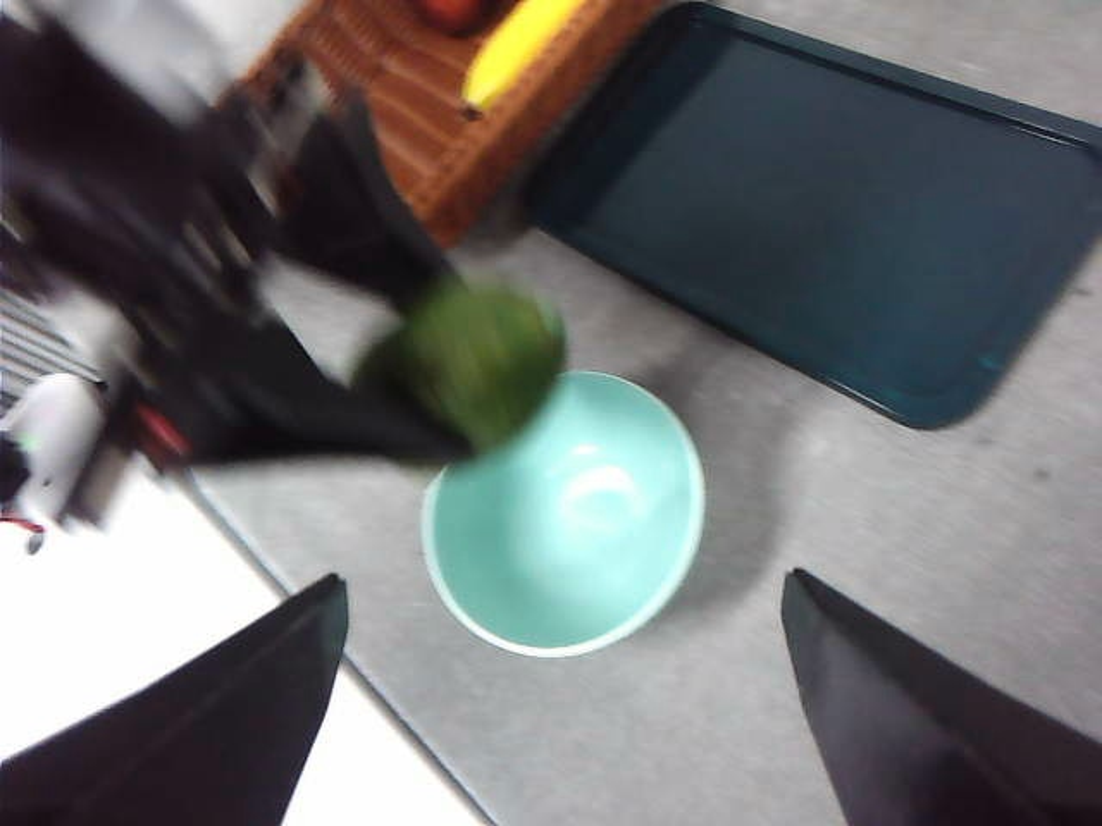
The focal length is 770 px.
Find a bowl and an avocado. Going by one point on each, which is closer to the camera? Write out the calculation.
Bowl: at (569, 518), depth ≈ 37.3 cm
Avocado: at (469, 360), depth ≈ 21.9 cm
Comparison: 21.9 < 37.3
Closer: avocado
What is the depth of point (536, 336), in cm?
22.5
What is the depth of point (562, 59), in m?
0.405
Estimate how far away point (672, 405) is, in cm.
37.7
